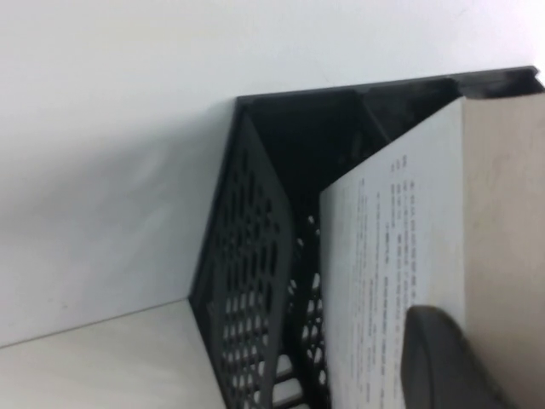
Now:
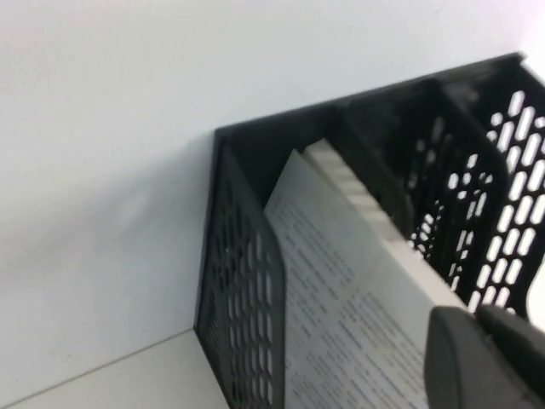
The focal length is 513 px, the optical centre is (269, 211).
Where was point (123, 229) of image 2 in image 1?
[136, 186]
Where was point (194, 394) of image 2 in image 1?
[181, 361]
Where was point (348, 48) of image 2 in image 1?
[375, 36]
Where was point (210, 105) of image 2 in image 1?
[238, 72]
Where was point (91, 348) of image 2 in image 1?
[87, 303]
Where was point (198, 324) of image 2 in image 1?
[194, 293]
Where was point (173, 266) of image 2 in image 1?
[177, 231]
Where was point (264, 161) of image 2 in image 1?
[280, 137]
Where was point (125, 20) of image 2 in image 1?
out of view
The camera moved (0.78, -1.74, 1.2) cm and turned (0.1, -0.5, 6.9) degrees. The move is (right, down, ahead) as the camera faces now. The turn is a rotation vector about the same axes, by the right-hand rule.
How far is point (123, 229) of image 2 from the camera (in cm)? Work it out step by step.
Match in image 1: (136, 186)
Lens distortion: small
Corrected for the turn = (136, 186) rotated by (-0.1, 0.5, -6.9) degrees = (139, 203)
Disparity in y = 203 - 229 = -26 px
Pixels from centre = 203 - 211 = -8 px
Depth = (focal length · move down - pixels from centre · move ahead) / disparity = (513 · (-1.74) - (-8) · 1.2) / (-26) = (-892.62 - (-9.6)) / (-26) = -883.02 / (-26) = 34.0 cm
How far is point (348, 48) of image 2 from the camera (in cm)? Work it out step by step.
Match in image 1: (375, 36)
Lens distortion: small
Corrected for the turn = (375, 36) rotated by (-0.1, 0.5, -6.9) degrees = (358, 25)
Disparity in y = 25 - 48 = -23 px
Pixels from centre = 25 - 211 = -186 px
Depth = (focal length · move down - pixels from centre · move ahead) / disparity = (513 · (-1.74) - (-186) · 1.2) / (-23) = (-892.62 - (-223.2)) / (-23) = -669.42 / (-23) = 29.1 cm
